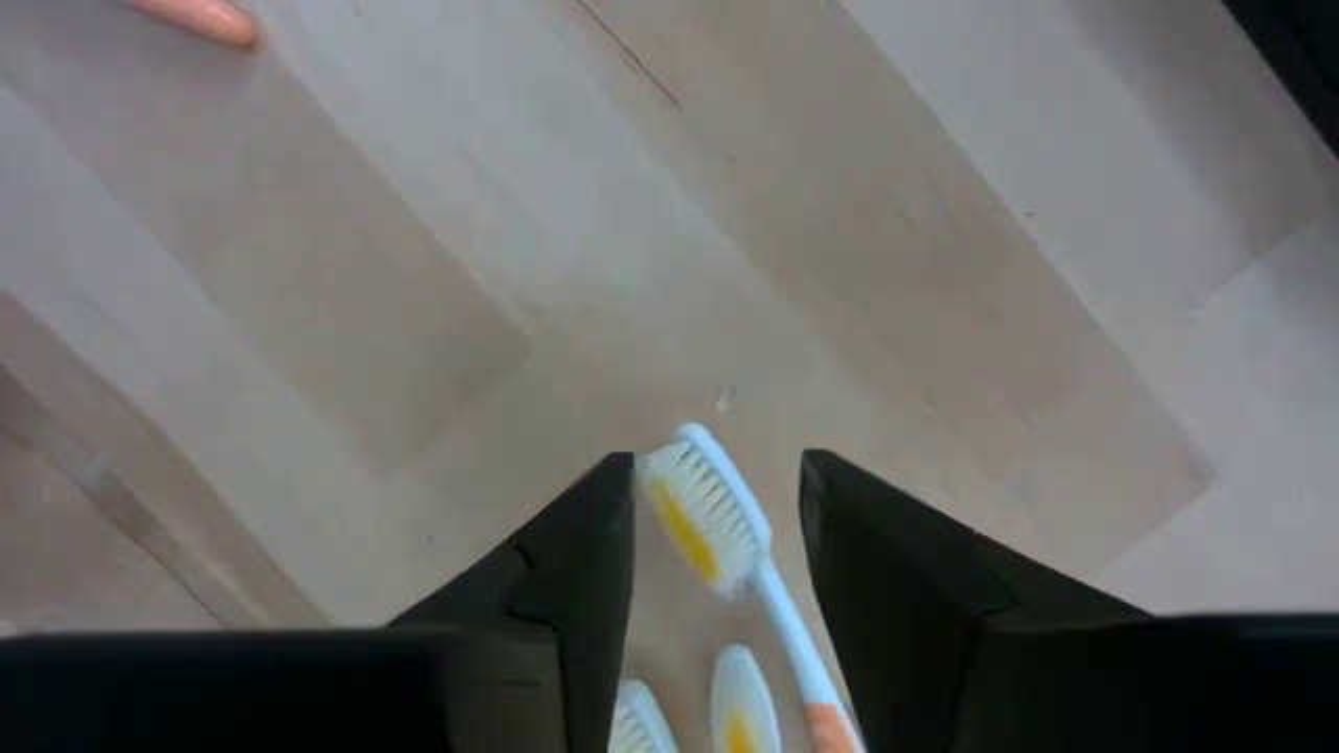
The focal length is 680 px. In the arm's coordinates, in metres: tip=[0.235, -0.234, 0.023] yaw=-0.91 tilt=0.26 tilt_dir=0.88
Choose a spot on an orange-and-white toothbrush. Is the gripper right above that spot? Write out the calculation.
Orange-and-white toothbrush: at (720, 549)
Going straight down, the gripper lands at: (726, 443)
Error right in the picture ≈ -0.002 m
Error up in the picture ≈ -0.020 m
Picture right, in the arm's axes = (cos(yaw), sin(yaw)) = (cos(-0.91), sin(-0.91)) = (0.614, -0.790)
Picture up, in the arm's axes = (-sin(yaw), cos(yaw)) = (0.790, 0.614)
Move = error right * picture right + error up * picture up = -0.002 * (0.614, -0.790) + (-0.020) * (0.790, 0.614) = (-0.017, -0.011) m
Goal = tip + move = (0.235, -0.234) + (-0.017, -0.011) = (0.218, -0.245) m
Length of the move = sqrt((-0.017)^2 + (-0.011)^2) = 0.02025 m
Lined up (within 0.02 m)? 0.02025 >= 0.02, so no
